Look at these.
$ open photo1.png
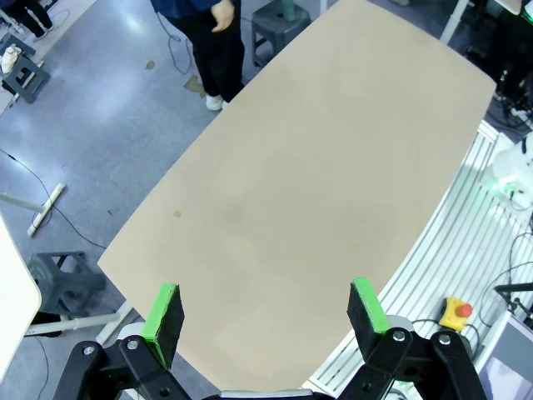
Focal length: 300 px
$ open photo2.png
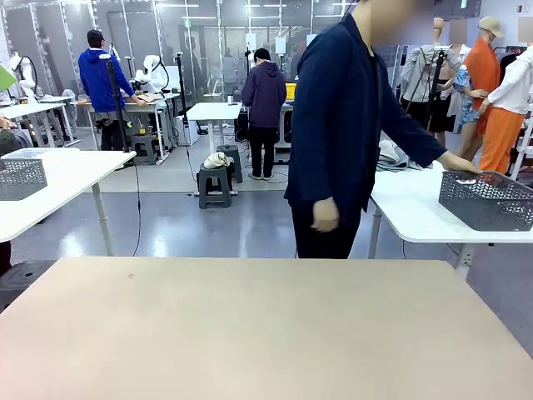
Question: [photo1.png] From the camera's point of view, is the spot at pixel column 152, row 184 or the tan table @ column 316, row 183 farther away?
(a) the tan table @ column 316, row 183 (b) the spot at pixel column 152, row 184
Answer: b

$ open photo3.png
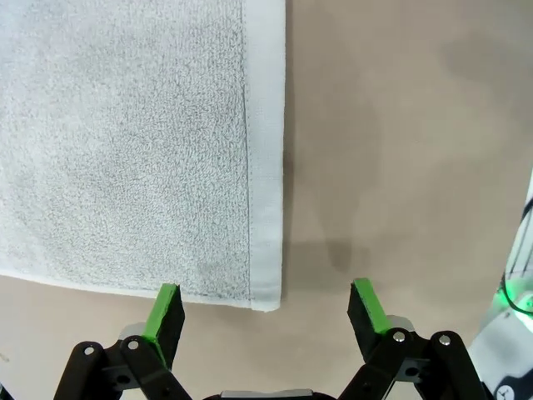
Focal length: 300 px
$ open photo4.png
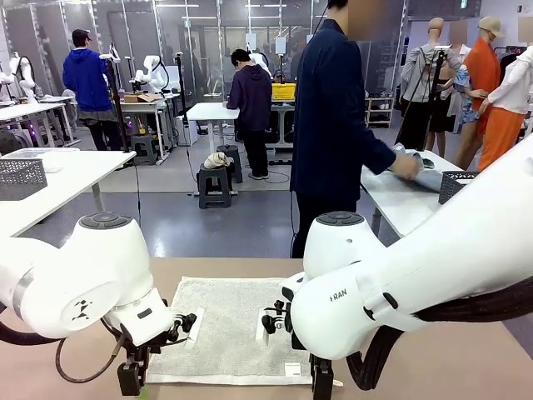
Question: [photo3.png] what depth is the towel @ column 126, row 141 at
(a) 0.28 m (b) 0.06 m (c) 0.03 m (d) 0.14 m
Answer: d

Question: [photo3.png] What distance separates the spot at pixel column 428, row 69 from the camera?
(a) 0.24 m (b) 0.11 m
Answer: b

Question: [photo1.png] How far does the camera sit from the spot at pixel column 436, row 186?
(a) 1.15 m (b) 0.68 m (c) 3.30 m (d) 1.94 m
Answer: b

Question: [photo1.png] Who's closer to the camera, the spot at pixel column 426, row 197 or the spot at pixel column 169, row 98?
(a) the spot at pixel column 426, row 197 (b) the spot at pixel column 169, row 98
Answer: a

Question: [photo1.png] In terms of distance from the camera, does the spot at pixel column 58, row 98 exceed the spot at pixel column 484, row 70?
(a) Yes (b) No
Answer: a

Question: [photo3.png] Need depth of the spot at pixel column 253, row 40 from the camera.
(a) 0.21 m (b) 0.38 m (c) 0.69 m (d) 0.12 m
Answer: d

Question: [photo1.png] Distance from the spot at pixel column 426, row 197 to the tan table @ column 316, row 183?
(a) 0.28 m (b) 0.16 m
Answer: a

